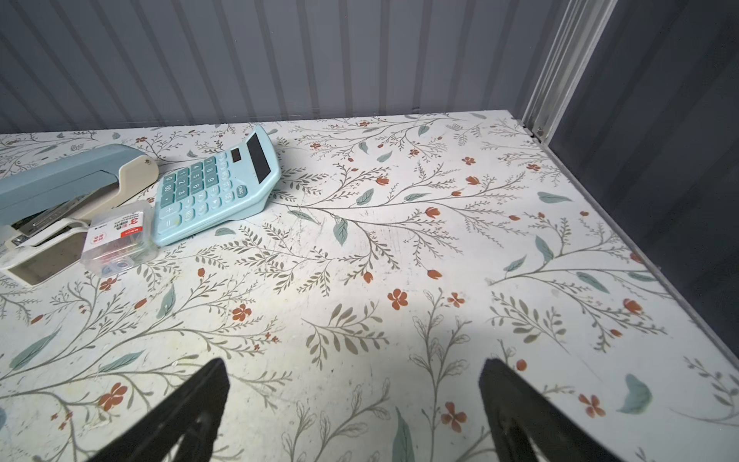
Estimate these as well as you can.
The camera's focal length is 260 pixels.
Is the blue stapler at (68, 188) left or right of the gripper, and by how much? Roughly is fine.
Something like 0.31 meters left.
Is 0.17 meters more than the distance from the fingertips to the light blue calculator at (219, 188)? Return a boolean.
False
What's the along-axis gap between the gripper tips and the blue stapler at (68, 188)? Roughly is fine.
Looks like 0.19 meters.
